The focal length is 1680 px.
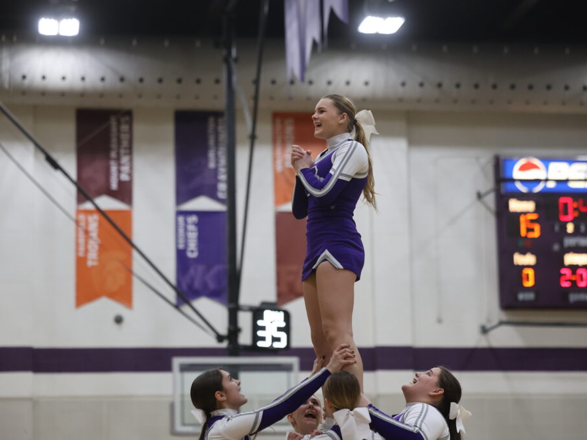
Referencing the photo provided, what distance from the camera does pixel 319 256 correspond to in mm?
7715

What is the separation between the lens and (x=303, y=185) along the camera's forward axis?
779 cm

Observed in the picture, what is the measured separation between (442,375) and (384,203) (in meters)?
14.5

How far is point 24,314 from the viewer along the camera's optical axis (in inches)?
827

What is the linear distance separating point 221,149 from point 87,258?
92.8 inches

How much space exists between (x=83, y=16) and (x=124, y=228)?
9.16 ft

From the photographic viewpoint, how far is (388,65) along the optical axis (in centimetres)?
2232

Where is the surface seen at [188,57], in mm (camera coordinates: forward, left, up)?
(21857, 1368, 2123)

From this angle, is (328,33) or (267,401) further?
(328,33)

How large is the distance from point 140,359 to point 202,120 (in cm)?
338

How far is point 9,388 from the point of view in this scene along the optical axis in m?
20.6

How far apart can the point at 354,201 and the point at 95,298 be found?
13.8 meters

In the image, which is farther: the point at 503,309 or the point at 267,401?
the point at 503,309

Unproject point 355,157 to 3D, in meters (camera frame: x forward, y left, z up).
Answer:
(7.70, -0.28, 0.29)

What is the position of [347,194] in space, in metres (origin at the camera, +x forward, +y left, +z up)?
(7.84, -0.25, 0.12)

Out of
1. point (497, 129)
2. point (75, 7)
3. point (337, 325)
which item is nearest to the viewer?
point (337, 325)

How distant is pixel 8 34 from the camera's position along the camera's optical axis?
69.0 feet

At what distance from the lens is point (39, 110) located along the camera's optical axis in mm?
21931

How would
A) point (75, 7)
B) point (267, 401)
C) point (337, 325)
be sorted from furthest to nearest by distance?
point (75, 7) > point (267, 401) > point (337, 325)

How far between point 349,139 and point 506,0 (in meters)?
14.4

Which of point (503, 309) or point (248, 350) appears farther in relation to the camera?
point (503, 309)

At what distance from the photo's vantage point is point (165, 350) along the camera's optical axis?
21.5 m

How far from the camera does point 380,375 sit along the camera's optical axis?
2175cm
